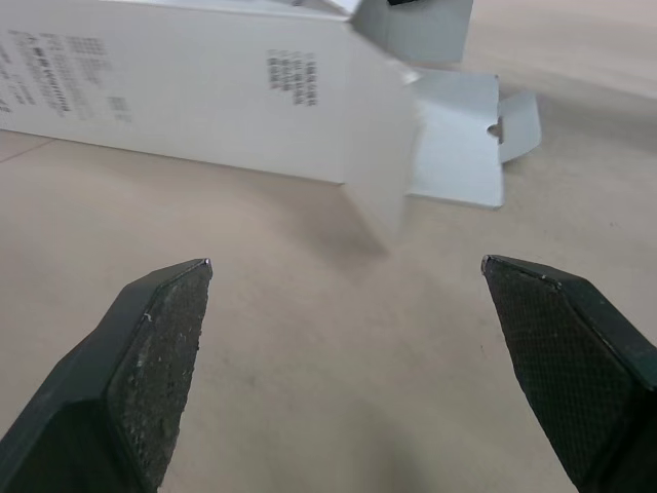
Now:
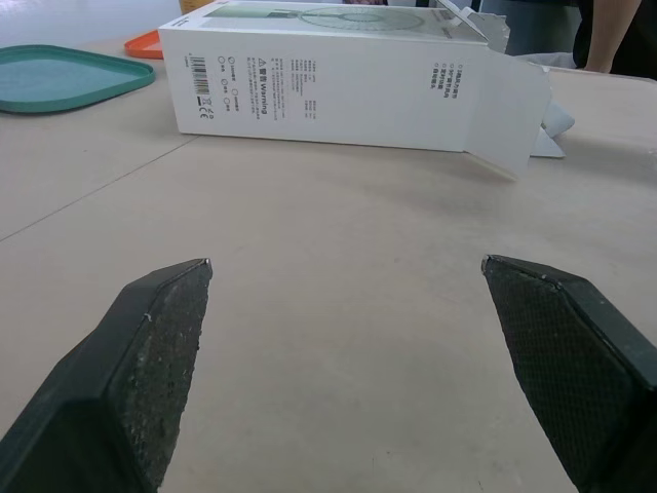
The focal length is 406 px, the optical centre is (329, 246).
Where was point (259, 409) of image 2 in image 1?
[305, 264]
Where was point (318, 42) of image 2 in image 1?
out of view
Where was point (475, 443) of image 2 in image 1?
[490, 315]
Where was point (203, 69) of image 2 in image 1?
out of view
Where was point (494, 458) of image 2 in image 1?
hidden
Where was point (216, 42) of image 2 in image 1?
out of view
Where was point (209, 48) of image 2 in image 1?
out of view
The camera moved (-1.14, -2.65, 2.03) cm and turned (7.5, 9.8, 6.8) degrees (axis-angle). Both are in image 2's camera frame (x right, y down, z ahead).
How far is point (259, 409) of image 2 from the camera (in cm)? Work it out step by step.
In image 1: (305, 264)
Lens distortion: small
Without the rotation = (305, 264) rotated by (-7.5, -9.8, -6.8) degrees = (239, 326)
Shift in y = 326 - 409 = -83 px
Pixels from centre = 326 - 246 = 80 px
Depth = (focal length * move down - pixels from centre * move ahead) / shift = (406 * (-2.65) - 80 * 2.03) / (-83) = (-1075.9 - 162.4) / (-83) = -1238.3 / (-83) = 14.9 cm
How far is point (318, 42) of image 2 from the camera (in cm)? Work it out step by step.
In image 1: out of view, so can't triangulate
Depth ~ 29.3 cm
